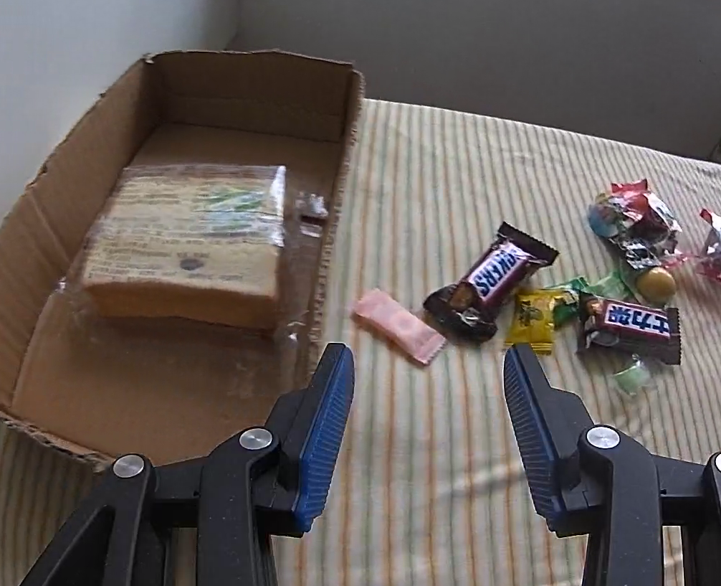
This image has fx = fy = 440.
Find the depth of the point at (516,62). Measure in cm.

68.3 centimeters.

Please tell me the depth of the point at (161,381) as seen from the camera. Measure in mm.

196 millimeters.

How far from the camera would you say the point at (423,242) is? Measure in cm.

26.5 centimeters.

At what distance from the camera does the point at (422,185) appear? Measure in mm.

293 millimeters.

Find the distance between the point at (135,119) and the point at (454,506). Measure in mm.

306 millimeters.

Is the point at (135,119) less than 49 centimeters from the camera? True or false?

True.

